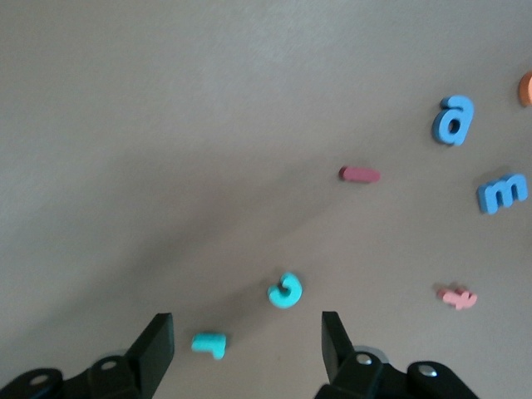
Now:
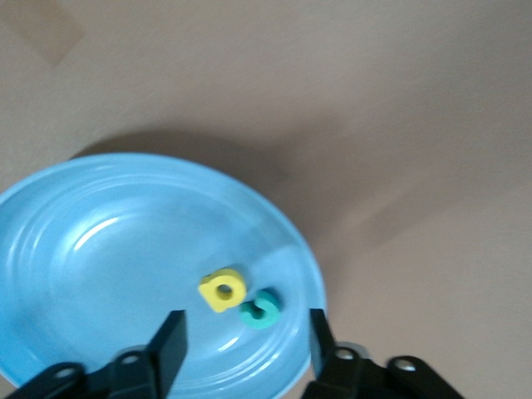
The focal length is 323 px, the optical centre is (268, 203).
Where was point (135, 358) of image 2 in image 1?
on the gripper
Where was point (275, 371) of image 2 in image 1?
out of view
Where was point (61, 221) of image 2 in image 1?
out of view
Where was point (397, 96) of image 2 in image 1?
out of view
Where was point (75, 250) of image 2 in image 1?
out of view
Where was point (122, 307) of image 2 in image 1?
out of view
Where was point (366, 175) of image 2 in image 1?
out of view
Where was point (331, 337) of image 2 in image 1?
on the gripper
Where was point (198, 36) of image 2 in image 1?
out of view
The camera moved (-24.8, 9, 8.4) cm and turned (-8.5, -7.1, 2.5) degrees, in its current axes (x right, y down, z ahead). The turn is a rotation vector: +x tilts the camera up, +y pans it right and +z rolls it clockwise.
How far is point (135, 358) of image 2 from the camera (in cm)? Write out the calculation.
Same point in image 1: it moves with the camera, so can't triangulate
Depth ≈ 11.2 cm
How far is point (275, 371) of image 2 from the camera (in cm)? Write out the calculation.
Same point in image 1: out of view, so can't triangulate
Depth ≈ 21.1 cm
